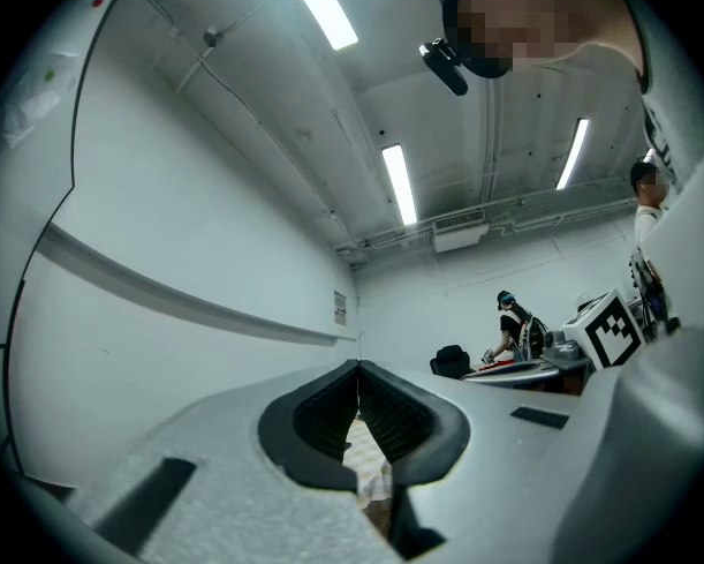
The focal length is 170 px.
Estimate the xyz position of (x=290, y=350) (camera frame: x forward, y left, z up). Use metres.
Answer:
(1.897, 0.708, -0.792)

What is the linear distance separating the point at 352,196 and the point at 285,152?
1.205 metres

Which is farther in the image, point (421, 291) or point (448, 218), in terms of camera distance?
point (421, 291)

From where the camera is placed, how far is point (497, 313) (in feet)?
8.072

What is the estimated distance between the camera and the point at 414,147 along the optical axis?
1.838 metres

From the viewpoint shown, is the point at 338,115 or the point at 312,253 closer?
the point at 338,115

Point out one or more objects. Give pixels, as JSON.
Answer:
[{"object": "person", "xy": [515, 325]}]

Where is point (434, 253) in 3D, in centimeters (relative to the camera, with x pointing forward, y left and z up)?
(328.2, -168.1, 58.0)

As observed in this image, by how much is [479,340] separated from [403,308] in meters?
1.463

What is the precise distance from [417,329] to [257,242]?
2.802 m

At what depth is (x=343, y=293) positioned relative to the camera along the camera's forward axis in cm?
318.7

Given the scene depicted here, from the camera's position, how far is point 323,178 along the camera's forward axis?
214.2 cm

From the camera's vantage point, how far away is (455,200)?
8.577 ft

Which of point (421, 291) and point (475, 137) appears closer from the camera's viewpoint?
point (475, 137)

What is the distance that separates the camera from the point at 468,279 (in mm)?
2848

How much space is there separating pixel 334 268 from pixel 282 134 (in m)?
2.166

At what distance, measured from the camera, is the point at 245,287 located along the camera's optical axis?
140.7 centimetres

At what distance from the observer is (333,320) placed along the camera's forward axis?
266.1cm
